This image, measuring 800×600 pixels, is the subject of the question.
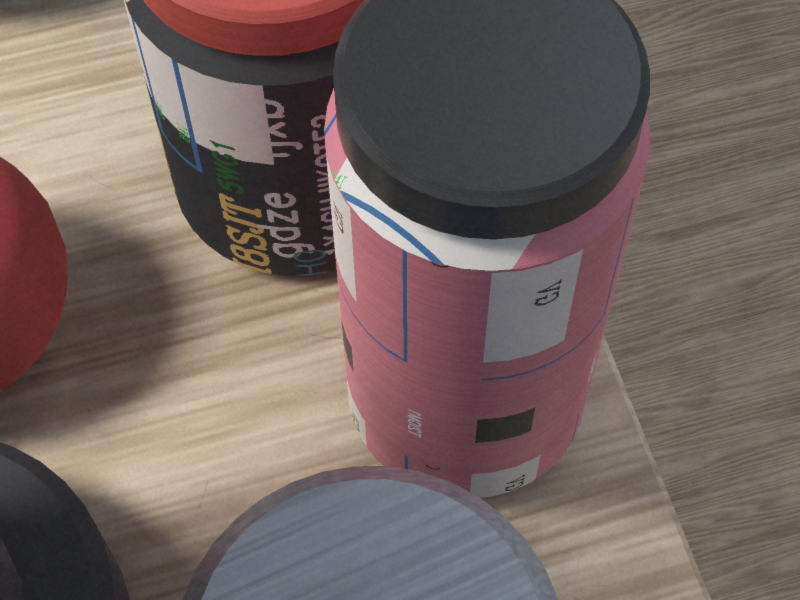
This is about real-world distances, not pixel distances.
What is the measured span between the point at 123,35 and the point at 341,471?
0.779ft

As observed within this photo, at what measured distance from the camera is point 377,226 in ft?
0.893

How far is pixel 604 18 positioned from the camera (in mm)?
270

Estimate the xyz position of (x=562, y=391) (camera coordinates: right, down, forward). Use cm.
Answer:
(3.7, 2.1, 33.2)

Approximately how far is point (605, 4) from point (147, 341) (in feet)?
0.595

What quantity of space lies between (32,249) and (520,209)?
153mm

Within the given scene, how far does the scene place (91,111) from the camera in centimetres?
43.8

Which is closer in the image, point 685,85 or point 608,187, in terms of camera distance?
point 608,187

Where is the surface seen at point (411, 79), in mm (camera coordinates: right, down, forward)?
(2, -40, 264)

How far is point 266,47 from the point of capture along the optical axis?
32.0 centimetres

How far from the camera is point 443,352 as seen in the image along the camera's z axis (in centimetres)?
30.1

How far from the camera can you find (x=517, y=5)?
0.272 meters

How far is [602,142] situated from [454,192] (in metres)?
0.028

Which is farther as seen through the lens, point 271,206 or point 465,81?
point 271,206

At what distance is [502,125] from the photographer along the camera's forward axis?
0.851ft

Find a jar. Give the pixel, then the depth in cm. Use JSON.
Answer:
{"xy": [481, 223], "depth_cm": 25.9}

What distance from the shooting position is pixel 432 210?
0.849 feet

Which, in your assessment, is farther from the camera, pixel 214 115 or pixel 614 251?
pixel 214 115
